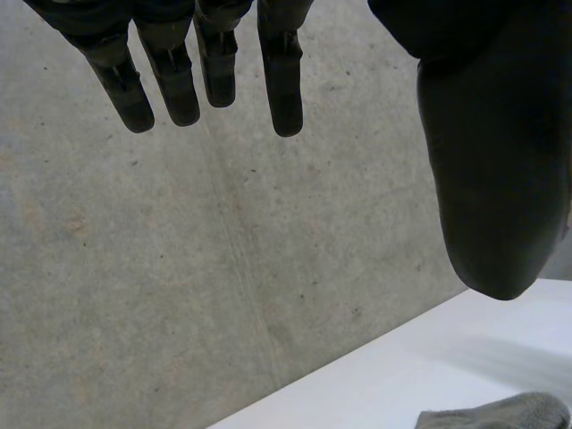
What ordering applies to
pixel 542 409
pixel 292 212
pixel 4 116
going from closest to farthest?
pixel 542 409 < pixel 4 116 < pixel 292 212

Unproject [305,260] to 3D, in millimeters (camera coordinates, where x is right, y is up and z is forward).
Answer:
(38, -89, 728)

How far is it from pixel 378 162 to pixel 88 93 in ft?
1.983

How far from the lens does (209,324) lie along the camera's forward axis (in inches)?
25.31

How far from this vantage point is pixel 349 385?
633 mm

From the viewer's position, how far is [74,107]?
0.583 metres

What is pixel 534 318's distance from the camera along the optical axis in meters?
0.684

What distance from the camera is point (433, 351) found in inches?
26.20

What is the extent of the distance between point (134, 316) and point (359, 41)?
2.515ft

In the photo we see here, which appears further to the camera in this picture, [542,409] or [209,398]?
[209,398]

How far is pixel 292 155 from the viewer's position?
737 mm

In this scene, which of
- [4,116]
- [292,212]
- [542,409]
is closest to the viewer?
[542,409]

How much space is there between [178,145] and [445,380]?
2.022 feet

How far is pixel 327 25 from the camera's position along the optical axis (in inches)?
31.42

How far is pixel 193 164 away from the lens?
0.655 meters

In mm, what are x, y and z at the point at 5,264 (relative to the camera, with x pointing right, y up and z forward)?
(-429, -73, 530)

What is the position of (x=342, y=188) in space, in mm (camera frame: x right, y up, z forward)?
(124, 65, 779)

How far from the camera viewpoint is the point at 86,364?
0.561m

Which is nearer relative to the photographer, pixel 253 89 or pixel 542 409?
pixel 542 409

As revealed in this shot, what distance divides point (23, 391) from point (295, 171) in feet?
1.937

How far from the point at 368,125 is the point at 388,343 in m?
0.490

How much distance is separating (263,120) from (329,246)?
0.298 meters
